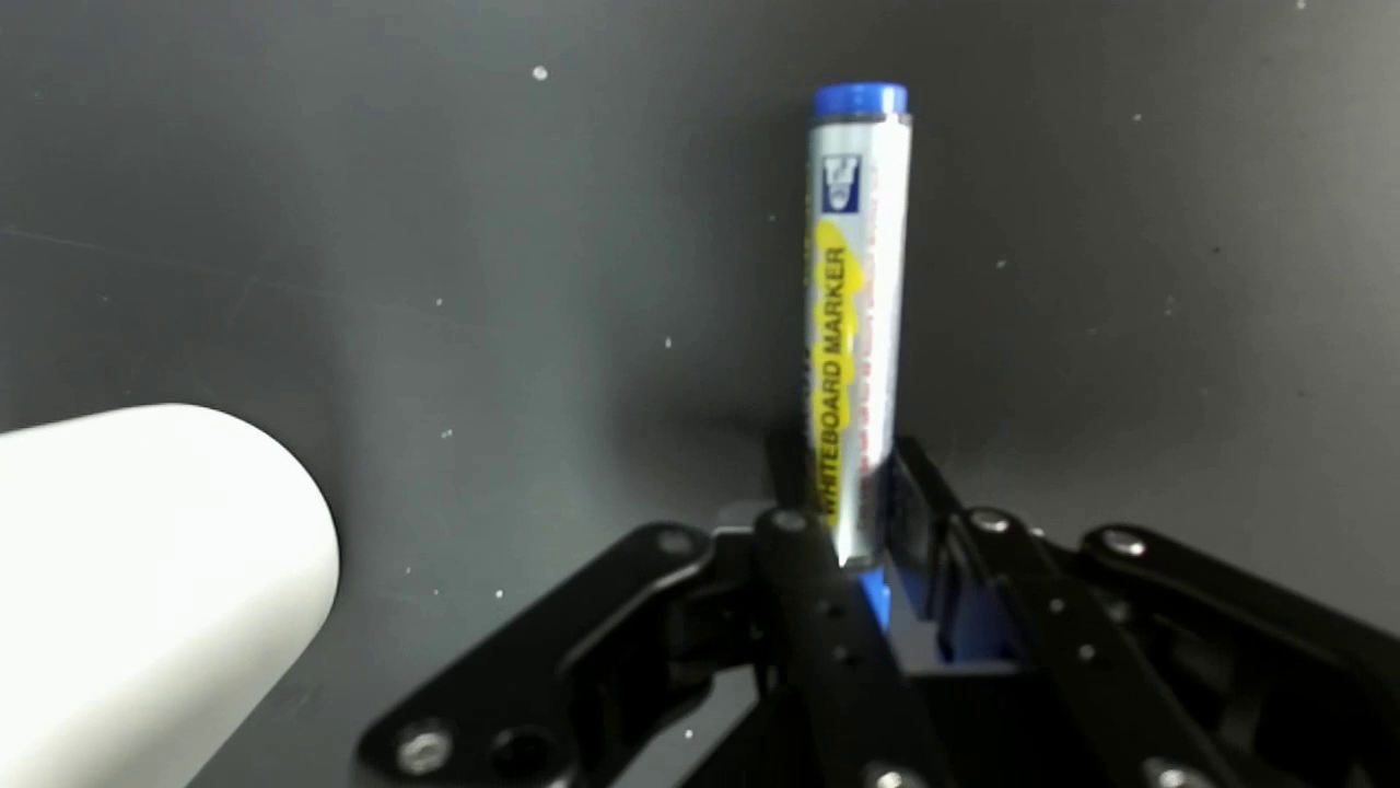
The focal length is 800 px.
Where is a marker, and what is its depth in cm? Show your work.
Pixel: (859, 319)
Edges: (805, 322), (899, 326)
Size in pixels = √((899 - 805)² + (326 - 322)²) = 94 px
Physical size ≈ 1.8 cm
Distance = focal length · physical size / size in pixels = 800 · 1.8 / 94 = 15.3 cm
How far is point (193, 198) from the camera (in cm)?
17.2
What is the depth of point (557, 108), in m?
0.162
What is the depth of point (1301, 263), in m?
0.160
